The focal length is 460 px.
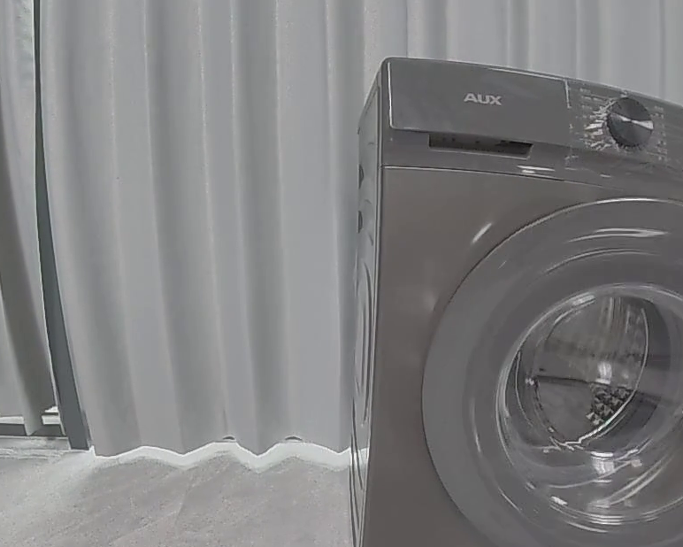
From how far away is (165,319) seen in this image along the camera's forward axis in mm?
1088

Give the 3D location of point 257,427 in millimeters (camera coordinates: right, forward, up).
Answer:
(-222, 1158, -405)

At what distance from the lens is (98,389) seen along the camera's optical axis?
1097 millimetres

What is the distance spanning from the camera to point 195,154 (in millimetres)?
1060

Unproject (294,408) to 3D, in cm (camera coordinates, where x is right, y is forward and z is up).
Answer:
(-12.4, 117.8, -35.5)

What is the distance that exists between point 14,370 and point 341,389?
36.17 inches

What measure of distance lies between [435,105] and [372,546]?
1.971 ft

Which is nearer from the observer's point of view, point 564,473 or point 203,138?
point 564,473

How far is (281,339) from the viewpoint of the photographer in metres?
1.156

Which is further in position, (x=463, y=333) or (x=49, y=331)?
(x=49, y=331)

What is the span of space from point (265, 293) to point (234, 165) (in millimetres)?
310

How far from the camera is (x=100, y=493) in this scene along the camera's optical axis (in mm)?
969

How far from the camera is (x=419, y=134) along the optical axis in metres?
0.524

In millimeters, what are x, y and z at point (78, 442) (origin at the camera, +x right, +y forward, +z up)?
(-784, 1160, -470)

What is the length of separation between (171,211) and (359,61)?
544 mm

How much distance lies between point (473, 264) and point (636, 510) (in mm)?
502

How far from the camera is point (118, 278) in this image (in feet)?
3.570

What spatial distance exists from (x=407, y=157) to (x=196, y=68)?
72.1 centimetres

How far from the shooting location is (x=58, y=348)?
1099 millimetres

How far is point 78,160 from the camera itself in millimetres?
1021

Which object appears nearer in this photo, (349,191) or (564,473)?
(564,473)
